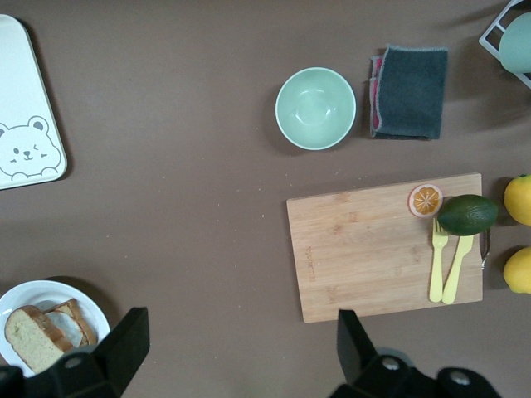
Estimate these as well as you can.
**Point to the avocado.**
(468, 214)

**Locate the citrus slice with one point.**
(425, 200)

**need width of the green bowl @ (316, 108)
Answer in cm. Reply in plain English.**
Around 11.9cm across.

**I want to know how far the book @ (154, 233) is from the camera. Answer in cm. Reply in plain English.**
No book in view, so I can't say.

